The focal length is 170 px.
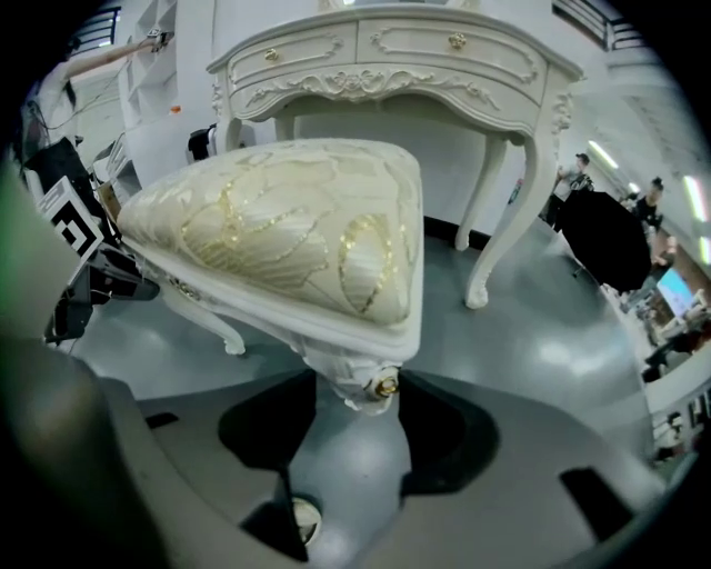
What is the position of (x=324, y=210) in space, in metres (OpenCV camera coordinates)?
(-0.013, -0.030, 0.063)

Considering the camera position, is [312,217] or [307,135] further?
[307,135]

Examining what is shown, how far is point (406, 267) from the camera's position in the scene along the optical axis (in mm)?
70

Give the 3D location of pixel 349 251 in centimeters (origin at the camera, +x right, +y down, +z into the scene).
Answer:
(-0.3, -1.3, 6.2)

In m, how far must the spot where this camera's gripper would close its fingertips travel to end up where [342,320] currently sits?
0.049

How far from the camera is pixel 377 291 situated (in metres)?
0.063

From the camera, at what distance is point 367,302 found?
64mm

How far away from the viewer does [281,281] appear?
2.63 inches

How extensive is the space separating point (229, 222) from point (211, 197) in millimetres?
23

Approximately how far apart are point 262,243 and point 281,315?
38mm

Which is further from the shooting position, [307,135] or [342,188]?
[307,135]

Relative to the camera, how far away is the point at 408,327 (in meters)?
0.076

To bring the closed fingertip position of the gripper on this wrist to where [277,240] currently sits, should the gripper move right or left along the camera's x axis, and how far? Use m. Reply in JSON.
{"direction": "left", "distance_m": 0.024}

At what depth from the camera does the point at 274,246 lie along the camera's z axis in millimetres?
61

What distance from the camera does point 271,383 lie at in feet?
0.210

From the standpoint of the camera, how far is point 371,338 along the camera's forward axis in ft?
0.245

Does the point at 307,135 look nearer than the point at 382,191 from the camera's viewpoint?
No

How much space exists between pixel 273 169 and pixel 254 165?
0.015 metres

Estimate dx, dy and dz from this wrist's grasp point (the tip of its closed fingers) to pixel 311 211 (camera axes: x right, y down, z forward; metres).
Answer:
(-0.011, -0.082, -0.045)

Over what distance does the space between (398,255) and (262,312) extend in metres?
0.076

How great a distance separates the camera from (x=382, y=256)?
0.211 ft

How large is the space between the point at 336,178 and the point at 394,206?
1.19 inches

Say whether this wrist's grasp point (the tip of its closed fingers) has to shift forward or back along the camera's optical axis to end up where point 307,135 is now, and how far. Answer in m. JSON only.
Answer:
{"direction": "forward", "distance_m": 0.523}

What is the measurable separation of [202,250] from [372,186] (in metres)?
0.094

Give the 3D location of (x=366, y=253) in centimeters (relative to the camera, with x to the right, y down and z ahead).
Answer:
(0.3, -1.2, 6.3)
